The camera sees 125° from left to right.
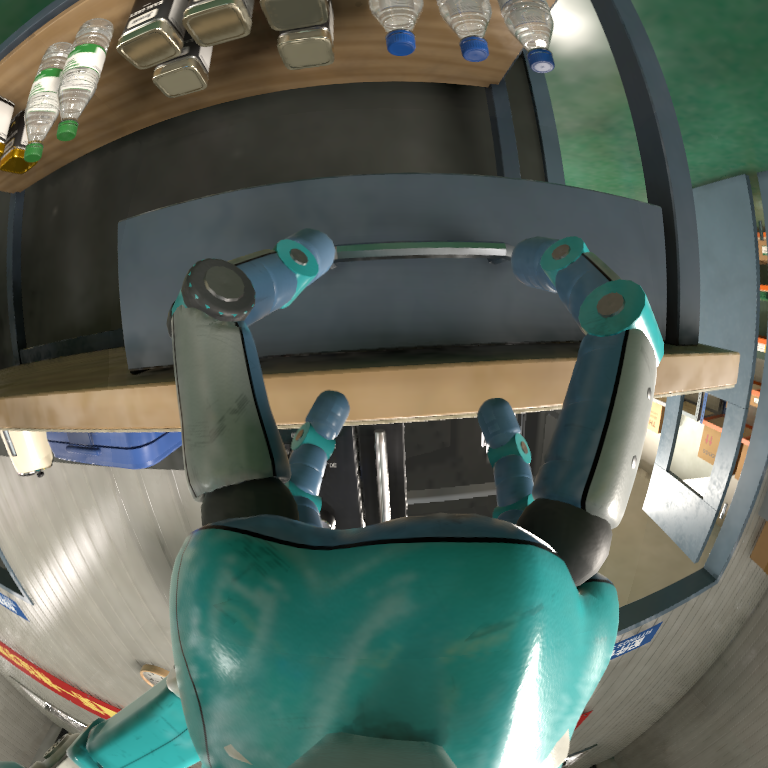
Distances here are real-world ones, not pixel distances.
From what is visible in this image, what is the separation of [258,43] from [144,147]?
474mm

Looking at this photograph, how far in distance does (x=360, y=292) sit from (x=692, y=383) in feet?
0.95

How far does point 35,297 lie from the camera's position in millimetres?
686

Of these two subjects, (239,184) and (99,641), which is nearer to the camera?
(239,184)

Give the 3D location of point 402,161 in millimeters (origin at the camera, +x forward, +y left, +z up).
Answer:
(679, -42, 500)

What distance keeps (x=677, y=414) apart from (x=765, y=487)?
0.78 m

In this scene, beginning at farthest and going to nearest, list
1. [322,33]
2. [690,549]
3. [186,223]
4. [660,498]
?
1. [660,498]
2. [690,549]
3. [322,33]
4. [186,223]

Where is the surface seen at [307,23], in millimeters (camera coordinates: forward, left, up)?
(271, 98, 463)

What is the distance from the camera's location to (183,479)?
841mm

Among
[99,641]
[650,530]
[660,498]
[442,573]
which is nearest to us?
[442,573]

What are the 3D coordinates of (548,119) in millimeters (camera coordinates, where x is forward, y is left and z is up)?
(641, -416, 669)

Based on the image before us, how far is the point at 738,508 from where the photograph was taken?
1.10 metres

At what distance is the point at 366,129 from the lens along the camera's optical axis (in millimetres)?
655

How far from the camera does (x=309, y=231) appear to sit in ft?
0.31

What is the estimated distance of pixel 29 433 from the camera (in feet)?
1.70

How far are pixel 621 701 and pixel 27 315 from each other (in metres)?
4.19

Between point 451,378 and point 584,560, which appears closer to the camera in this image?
point 584,560

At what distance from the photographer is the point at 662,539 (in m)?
2.41

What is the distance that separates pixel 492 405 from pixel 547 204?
0.17 m

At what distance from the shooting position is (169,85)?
330 mm

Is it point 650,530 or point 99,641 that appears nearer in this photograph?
point 99,641

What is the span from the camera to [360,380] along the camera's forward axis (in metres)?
0.21

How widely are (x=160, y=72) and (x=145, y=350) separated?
0.46 metres
